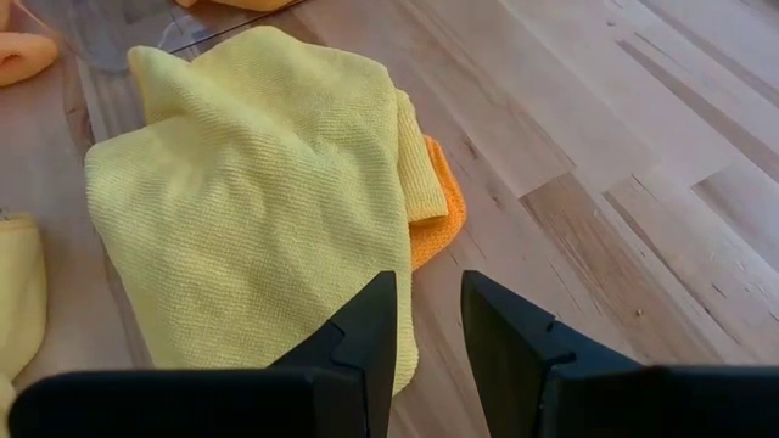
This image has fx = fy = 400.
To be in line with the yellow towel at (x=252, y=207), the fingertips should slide 8cm left.
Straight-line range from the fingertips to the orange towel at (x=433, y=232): 10cm.
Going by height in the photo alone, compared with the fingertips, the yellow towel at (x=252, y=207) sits higher.
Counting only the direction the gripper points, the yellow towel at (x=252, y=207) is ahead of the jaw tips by 7cm.
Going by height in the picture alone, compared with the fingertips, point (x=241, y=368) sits lower.
